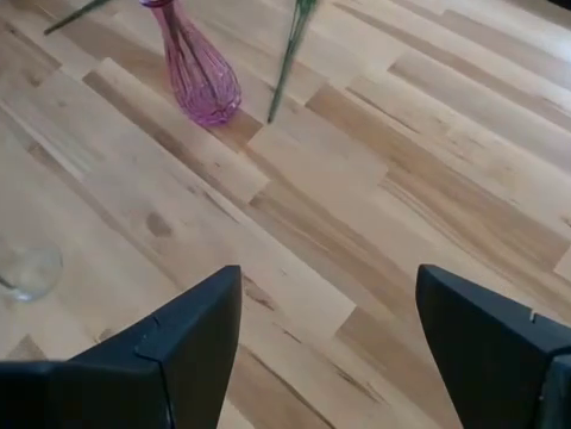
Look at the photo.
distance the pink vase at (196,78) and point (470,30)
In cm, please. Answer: roughly 30.9 centimeters
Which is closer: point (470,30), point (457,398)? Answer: point (457,398)
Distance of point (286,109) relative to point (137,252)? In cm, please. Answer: roughly 21.7 centimeters
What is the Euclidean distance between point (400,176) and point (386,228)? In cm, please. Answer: roughly 5.6 centimeters
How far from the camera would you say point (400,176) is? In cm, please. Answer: roughly 38.1 centimeters
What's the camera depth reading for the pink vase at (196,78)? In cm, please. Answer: roughly 37.9 centimeters
